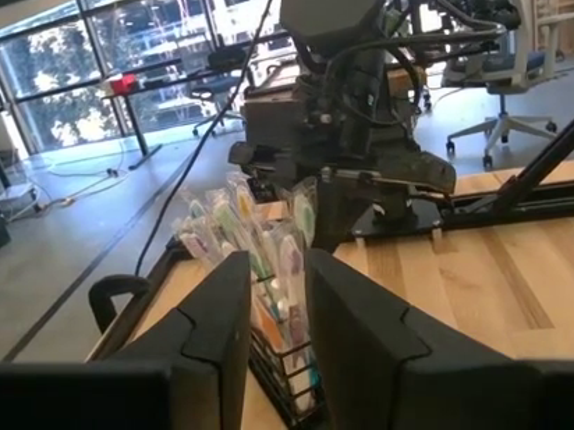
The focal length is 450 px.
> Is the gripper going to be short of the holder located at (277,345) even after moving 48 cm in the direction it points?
no
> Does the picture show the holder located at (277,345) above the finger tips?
No.
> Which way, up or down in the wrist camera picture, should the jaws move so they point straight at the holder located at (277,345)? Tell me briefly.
Shift down, then it points at the holder located at (277,345).
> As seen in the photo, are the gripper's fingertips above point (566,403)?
Yes.
